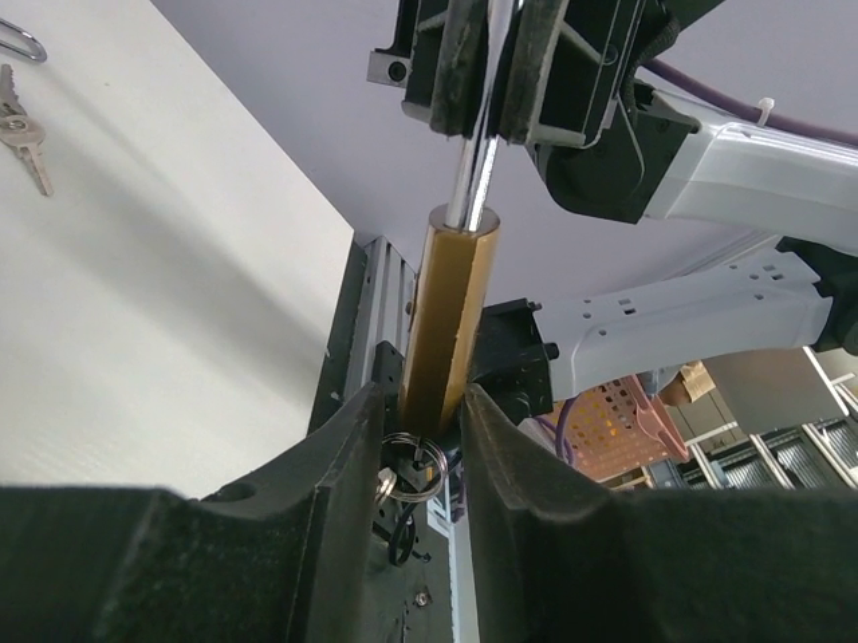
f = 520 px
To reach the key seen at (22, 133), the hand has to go left.
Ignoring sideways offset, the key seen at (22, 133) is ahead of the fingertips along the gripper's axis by 17.6 cm.
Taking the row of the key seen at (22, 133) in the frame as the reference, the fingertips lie below it.
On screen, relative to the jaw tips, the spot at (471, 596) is lower.
